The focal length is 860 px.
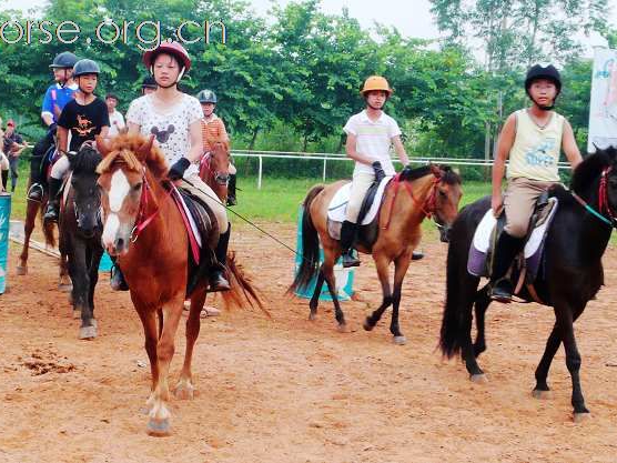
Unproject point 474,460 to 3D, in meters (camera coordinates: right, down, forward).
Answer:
(1.00, 1.37, 5.19)

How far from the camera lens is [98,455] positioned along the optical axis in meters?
4.88

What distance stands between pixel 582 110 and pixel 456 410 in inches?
1206

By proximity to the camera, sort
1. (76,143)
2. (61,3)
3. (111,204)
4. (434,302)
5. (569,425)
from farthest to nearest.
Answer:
(61,3) > (434,302) > (76,143) > (569,425) > (111,204)

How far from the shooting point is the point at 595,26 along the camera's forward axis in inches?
1575

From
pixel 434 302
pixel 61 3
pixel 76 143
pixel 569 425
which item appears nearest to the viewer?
pixel 569 425

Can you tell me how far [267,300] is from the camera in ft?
33.8

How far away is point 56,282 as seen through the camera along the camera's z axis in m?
10.8

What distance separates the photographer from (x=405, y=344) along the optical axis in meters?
8.45

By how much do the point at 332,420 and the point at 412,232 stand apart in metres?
3.48

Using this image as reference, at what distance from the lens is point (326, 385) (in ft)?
22.1

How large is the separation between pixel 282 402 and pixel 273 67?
2475 centimetres

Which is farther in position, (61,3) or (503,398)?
(61,3)

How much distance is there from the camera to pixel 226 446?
5181 millimetres

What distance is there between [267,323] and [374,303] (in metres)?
1.93

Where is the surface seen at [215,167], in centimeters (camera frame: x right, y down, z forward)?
(-116, -80, 1073)

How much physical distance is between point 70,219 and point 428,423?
435 centimetres

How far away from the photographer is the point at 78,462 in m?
4.74

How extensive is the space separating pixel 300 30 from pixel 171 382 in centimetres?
2591

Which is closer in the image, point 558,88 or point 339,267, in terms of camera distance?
point 558,88

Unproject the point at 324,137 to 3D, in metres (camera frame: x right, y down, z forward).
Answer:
(0.59, -3.46, 31.62)

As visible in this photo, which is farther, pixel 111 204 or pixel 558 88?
pixel 558 88

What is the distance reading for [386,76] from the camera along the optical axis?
31888 millimetres
